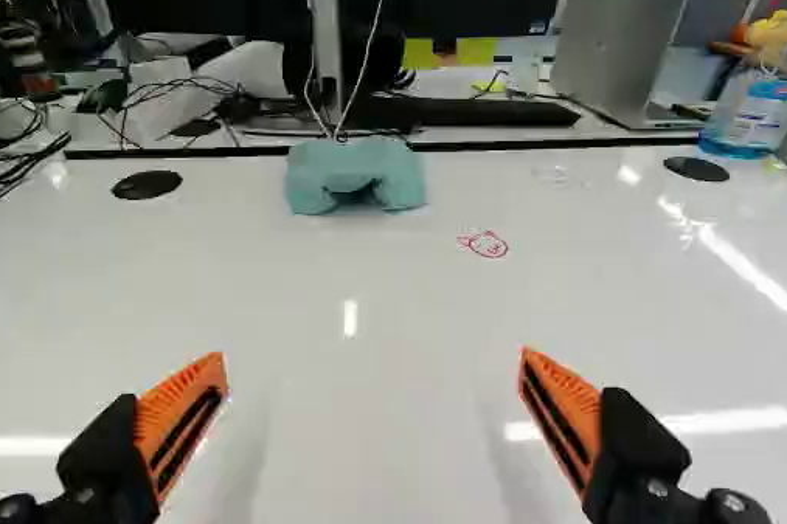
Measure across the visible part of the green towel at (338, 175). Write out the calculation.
Real size ≈ 17.7 cm
Edges: (287, 178), (421, 171)
Size in pixels = √((421 - 287)² + (178 - 171)²) = 134 px
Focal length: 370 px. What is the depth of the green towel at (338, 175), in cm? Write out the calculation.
Distance = focal length × real size / size in pixels = 370 × 17.7 / 134 = 48.9 cm
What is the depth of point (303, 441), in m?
0.24
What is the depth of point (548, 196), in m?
0.51
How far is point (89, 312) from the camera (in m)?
0.32
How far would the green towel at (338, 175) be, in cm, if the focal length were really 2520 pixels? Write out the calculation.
Distance = focal length × real size / size in pixels = 2520 × 17.7 / 134 = 332.9 cm
